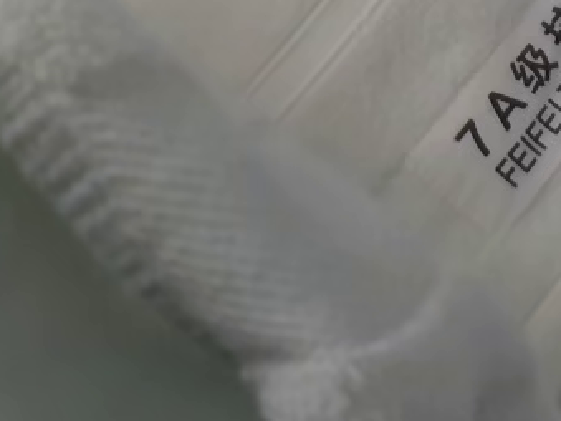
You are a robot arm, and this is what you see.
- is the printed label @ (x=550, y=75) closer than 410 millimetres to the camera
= Yes.
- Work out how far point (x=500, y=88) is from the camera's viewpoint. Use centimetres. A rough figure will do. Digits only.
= 25
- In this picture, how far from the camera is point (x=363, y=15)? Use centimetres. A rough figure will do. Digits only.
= 25
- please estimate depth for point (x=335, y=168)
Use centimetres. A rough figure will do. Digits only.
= 25
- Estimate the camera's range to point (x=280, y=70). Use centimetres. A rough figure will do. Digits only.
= 25
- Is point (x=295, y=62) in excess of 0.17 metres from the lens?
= Yes.
